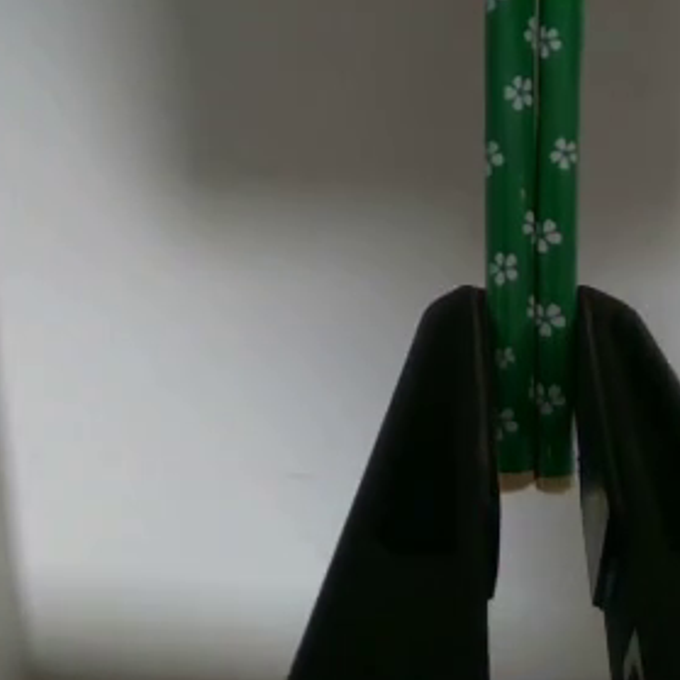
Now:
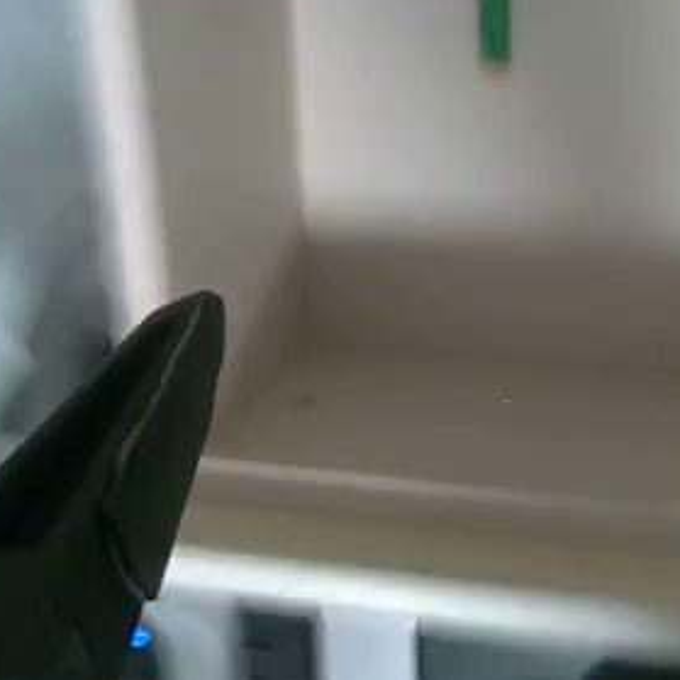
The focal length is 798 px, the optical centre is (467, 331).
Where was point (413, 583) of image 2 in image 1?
out of view
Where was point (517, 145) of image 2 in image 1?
[529, 559]
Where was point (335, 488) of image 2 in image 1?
out of view
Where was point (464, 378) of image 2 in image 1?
out of view
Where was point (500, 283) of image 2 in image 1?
out of view
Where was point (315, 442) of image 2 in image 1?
out of view
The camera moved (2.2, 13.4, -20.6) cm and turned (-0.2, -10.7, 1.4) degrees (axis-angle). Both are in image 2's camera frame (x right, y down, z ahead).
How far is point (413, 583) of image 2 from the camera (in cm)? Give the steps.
In image 1: out of view, so can't triangulate
Depth ≈ 25.6 cm
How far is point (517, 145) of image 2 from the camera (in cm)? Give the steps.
In image 1: (529, 559)
Lens distortion: small
Corrected for the turn = (529, 559) rotated by (0.2, 10.7, -1.4) degrees = (689, 560)
Disparity in y = 560 - 145 = 415 px
Pixels from centre = 560 - 331 = 229 px
Depth = (focal length × move down - pixels from centre × move ahead) / disparity = (798 × 13.4 - 229 × (-20.6)) / 415 = (10693.2 - (-4717.4)) / 415 = 15410.6 / 415 = 37.1 cm
